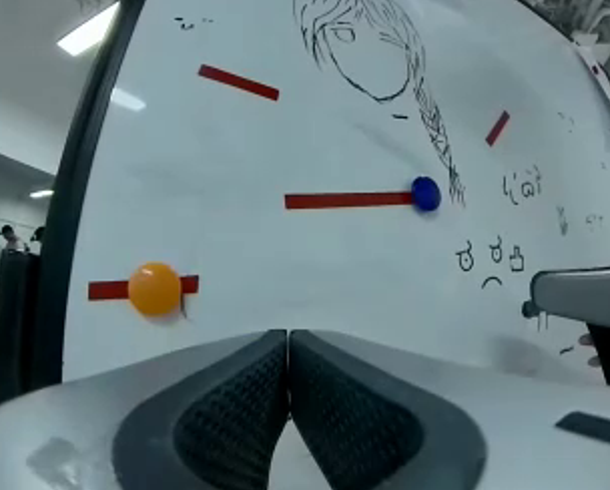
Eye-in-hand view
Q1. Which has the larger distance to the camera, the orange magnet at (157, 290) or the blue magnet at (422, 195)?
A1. The blue magnet.

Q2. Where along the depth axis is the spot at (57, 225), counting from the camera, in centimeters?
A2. 14.5 centimeters.

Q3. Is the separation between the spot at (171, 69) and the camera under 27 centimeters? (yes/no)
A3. Yes.

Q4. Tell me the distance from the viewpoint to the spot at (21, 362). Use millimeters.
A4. 126 millimeters.

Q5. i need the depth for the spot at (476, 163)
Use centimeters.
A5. 28.0 centimeters.

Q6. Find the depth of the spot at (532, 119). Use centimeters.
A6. 34.8 centimeters.

